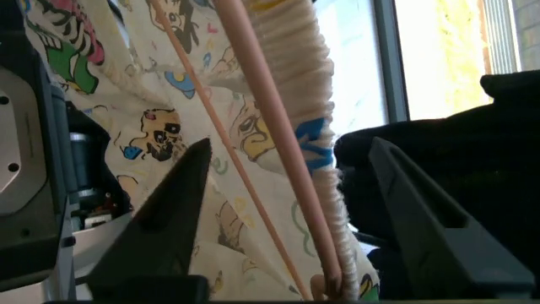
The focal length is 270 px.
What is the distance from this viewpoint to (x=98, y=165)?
703 mm

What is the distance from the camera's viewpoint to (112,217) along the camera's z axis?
0.694 meters
